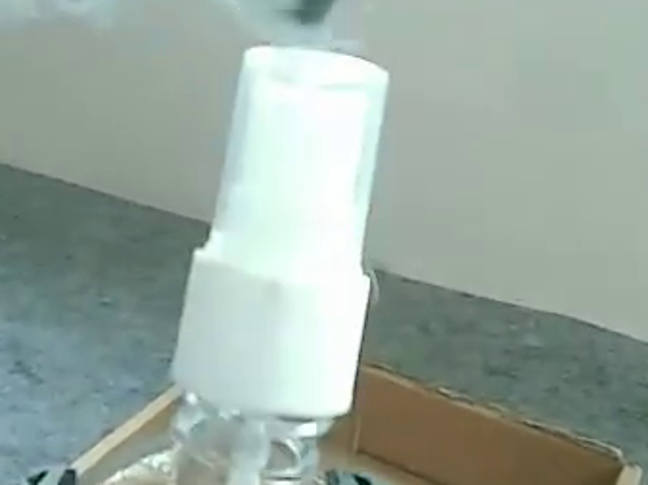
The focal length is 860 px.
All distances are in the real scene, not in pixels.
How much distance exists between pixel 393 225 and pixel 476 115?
0.077 metres

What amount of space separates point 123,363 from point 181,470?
0.296 metres

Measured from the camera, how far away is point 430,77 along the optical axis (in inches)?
18.07

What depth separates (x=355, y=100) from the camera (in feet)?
0.318

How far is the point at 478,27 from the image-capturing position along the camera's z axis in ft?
1.446

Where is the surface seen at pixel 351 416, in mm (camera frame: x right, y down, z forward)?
(11, 70, 344)

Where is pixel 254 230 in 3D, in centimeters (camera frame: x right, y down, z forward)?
(-0.8, -0.1, 9.8)

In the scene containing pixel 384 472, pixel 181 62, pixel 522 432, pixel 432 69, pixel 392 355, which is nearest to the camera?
pixel 522 432

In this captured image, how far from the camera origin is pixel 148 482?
0.362ft

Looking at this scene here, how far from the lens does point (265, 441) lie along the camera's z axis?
104mm

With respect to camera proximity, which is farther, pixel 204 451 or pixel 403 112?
pixel 403 112

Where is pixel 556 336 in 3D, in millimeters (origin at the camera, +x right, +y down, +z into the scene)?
(118, 49, 456)

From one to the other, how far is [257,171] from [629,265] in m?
0.387

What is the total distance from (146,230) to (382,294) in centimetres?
15.2

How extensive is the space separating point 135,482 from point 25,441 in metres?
0.249

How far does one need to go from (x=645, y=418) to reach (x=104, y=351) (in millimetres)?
248

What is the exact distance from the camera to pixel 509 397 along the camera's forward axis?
40.2 cm

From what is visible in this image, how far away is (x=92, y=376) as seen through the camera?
0.381 metres

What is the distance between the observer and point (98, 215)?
539mm

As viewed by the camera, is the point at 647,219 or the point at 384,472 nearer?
the point at 384,472

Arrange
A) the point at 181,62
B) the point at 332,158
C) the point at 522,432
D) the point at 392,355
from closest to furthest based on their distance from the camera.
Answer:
1. the point at 332,158
2. the point at 522,432
3. the point at 392,355
4. the point at 181,62

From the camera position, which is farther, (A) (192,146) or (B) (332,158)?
(A) (192,146)

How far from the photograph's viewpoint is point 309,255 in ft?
0.320
